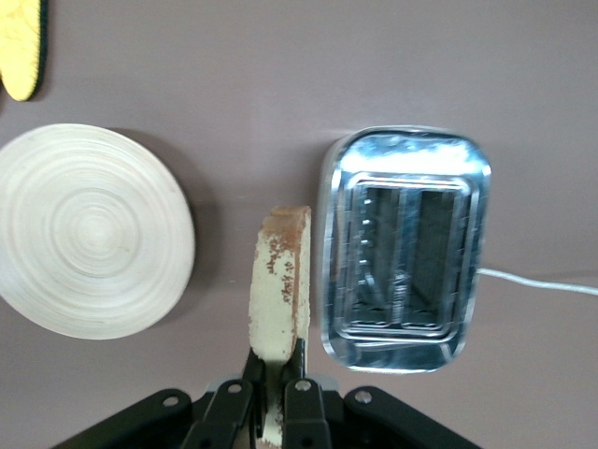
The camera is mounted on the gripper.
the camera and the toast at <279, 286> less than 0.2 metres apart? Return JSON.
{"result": true}

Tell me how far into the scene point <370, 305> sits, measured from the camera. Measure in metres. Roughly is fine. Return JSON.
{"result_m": 0.39}

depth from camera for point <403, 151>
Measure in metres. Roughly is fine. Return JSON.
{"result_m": 0.33}

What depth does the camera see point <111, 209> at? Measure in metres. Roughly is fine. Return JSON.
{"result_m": 0.51}

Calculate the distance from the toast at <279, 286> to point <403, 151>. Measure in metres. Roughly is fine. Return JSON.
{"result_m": 0.24}

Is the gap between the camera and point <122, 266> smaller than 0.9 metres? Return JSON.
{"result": true}

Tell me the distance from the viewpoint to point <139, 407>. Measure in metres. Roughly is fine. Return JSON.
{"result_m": 0.11}

